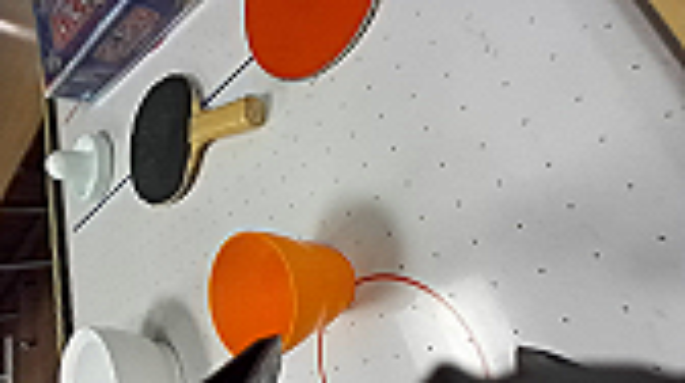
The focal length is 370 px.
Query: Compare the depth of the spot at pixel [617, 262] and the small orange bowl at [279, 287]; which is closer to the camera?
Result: Should be the spot at pixel [617, 262].
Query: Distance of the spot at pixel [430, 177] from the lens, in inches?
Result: 9.2 inches, roughly.
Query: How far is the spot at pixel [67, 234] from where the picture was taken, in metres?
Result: 0.620 metres.
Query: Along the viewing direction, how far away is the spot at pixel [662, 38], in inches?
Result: Roughly 6.6 inches.
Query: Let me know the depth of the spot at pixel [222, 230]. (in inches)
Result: I'd say 14.2 inches.
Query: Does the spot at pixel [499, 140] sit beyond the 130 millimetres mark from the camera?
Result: yes
